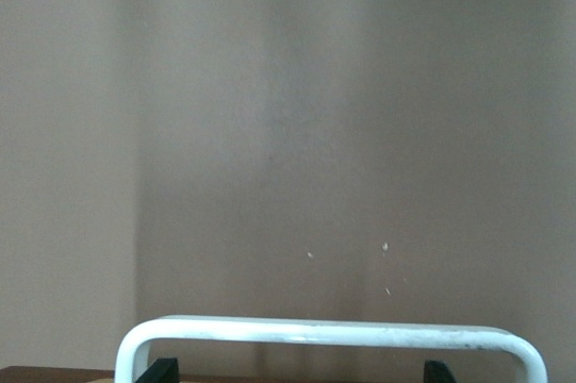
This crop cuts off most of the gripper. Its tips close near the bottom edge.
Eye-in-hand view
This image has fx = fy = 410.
> How much up-down offset separates the handle from the TCP's approach line in the tool frame? (in millimeters)
Up 20 millimetres
> Is the handle right of the gripper or left of it?
Left
> Give the along-axis distance from the fingertip plane to the handle. (in millimeters)
7 millimetres
